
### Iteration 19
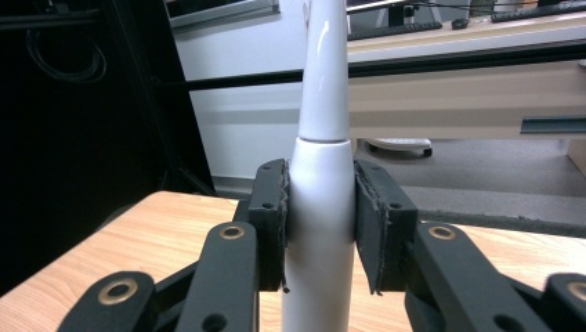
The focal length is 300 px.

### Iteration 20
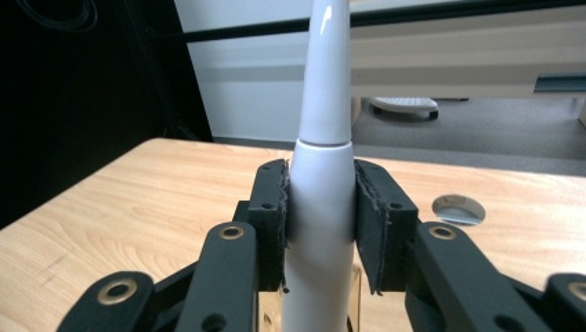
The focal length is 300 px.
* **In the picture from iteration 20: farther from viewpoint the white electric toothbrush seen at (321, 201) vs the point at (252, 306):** white electric toothbrush seen at (321, 201)

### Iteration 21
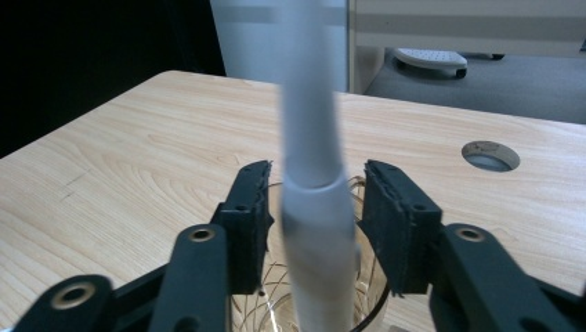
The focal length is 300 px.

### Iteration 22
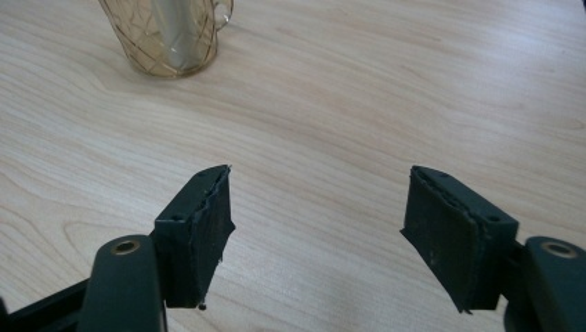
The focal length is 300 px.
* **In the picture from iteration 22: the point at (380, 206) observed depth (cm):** 17.5
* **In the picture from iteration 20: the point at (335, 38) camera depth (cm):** 8.3
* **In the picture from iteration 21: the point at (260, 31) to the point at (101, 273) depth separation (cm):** 119.4
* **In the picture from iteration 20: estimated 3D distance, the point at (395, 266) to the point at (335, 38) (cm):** 6.3
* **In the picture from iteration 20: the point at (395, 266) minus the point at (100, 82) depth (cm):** -121.6
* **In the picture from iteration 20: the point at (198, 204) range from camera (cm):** 39.0
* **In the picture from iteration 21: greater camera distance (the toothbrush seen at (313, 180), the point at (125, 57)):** point at (125, 57)
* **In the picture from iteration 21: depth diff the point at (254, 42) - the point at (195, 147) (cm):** 112.2
